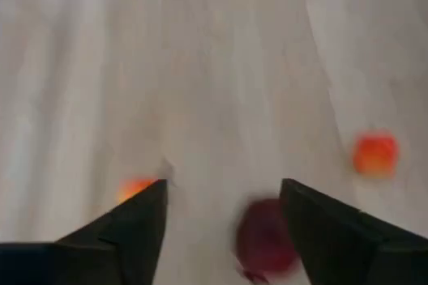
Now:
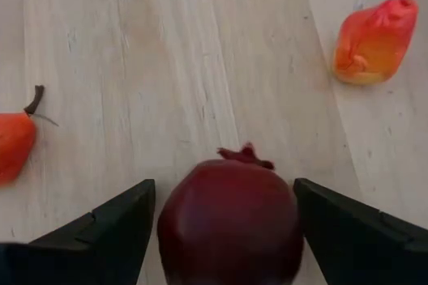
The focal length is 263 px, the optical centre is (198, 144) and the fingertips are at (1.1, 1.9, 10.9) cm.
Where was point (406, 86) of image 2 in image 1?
[403, 181]
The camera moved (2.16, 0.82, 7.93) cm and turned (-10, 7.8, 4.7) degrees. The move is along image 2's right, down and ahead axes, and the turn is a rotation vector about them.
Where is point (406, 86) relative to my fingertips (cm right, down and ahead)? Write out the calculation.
Match in image 1: (403, 181)
Lens distortion: small
Corrected for the turn = (403, 181) rotated by (10, -7.8, -4.7) degrees = (350, 120)
Disparity in x = 350 - 406 = -56 px
Pixels from centre = 350 - 198 = 152 px
Depth = (focal length * move right - pixels from centre * move ahead) / disparity = (263 * 2.16 - 152 * 7.93) / (-56) = (568.08 - 1205.36) / (-56) = -637.28 / (-56) = 11.4 cm
Right of the camera = (x - centre x) * depth / focal length = (406 - 198) * 11.4 / 263 = 9.0 cm
Down from the camera = (y - centre y) * depth / focal length = (86 - 144) * 11.4 / 263 = -2.5 cm
From the fingertips = (right, down, depth) - fingertips = (9.0, -2.5, 11.4) - (1.1, 1.9, 10.9) = (7.9, -4.4, 0.5) cm
Between the fingers? no
